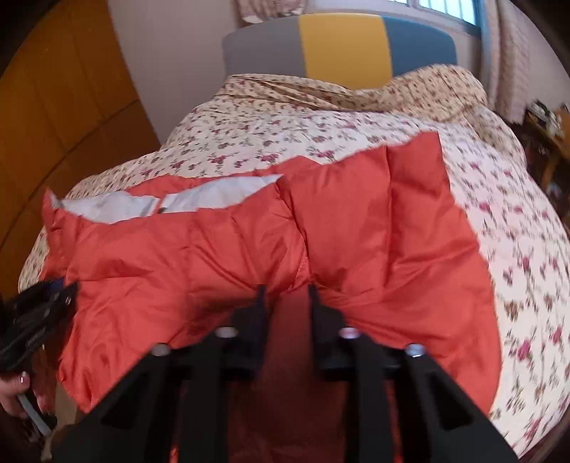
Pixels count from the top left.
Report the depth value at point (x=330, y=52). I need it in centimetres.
66.4 cm
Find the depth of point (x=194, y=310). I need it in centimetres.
14.8 cm
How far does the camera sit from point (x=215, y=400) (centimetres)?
4.4 cm
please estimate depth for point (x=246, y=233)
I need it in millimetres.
161 mm
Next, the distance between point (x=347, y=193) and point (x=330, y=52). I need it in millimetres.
920 mm
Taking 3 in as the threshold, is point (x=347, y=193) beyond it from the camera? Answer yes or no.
yes
